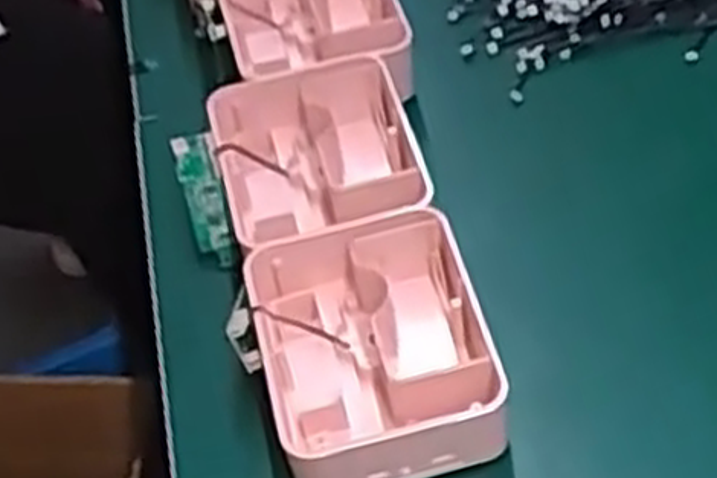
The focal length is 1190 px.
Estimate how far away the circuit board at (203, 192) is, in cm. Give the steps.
Opposite edges: (186, 135), (223, 268)
Real size: about 7.2 cm
Size in pixels = sqrt((223 - 186)^2 + (268 - 135)^2) = 138 px
Distance = focal length * real size / size in pixels = 1190 * 7.2 / 138 = 62.1 cm
